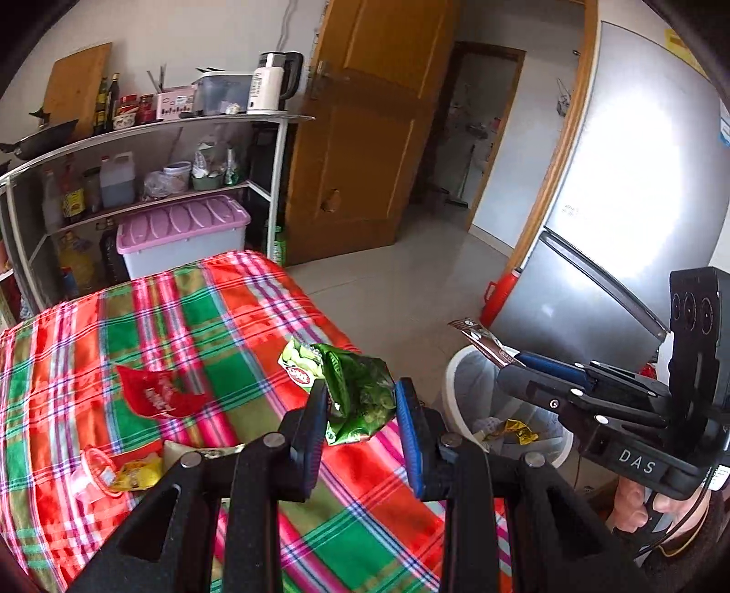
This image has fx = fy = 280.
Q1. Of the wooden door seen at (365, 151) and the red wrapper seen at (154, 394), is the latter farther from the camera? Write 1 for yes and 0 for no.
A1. 0

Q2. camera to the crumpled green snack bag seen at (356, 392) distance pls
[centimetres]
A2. 12.3 cm

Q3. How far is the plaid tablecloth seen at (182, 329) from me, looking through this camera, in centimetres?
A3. 27.0 cm

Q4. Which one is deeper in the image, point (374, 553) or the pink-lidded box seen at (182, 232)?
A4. the pink-lidded box seen at (182, 232)

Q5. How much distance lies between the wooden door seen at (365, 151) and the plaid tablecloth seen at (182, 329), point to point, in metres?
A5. 1.220 m

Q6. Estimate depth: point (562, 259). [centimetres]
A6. 59.5 cm

